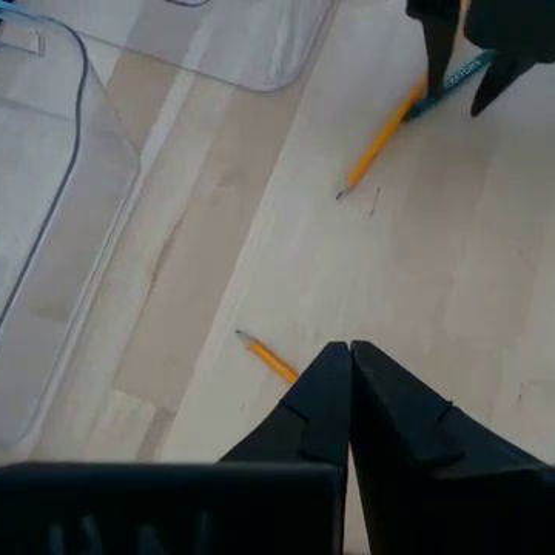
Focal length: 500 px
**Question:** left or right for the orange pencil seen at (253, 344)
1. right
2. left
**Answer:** 2

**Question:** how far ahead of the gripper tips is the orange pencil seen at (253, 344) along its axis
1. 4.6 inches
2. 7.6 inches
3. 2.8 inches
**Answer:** 2

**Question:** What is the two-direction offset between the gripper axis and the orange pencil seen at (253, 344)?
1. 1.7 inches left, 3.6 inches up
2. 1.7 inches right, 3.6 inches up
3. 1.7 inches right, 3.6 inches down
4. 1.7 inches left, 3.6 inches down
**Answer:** 4

